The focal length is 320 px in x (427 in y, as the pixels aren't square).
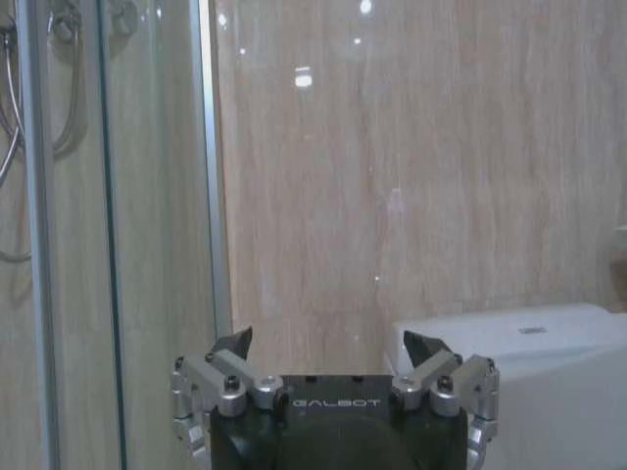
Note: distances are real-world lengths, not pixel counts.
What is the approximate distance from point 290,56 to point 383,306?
21.08 inches

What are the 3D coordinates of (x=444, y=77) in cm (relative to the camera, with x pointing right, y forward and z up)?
(31.8, 80.3, 31.8)

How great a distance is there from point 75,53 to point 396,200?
2.724 feet

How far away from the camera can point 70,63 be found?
30.35 inches

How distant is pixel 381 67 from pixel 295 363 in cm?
60.3

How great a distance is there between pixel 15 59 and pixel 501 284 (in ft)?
3.992

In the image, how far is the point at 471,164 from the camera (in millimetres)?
786

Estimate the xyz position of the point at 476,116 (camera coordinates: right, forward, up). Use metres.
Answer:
(0.396, 0.793, 0.241)

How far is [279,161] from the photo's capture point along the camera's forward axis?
0.800 meters

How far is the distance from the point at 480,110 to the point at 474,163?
0.344 feet

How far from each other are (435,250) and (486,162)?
0.693 ft

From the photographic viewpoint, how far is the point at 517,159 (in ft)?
2.571

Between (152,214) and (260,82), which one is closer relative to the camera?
(152,214)

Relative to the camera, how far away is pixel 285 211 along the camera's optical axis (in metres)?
0.793

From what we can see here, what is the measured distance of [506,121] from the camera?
790mm

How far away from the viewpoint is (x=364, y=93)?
0.805 m

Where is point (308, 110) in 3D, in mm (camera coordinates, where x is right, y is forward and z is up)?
(-29, 806, 255)

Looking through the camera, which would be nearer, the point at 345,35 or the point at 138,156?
the point at 138,156

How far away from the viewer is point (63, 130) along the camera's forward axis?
755mm

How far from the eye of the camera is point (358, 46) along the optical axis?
814 millimetres
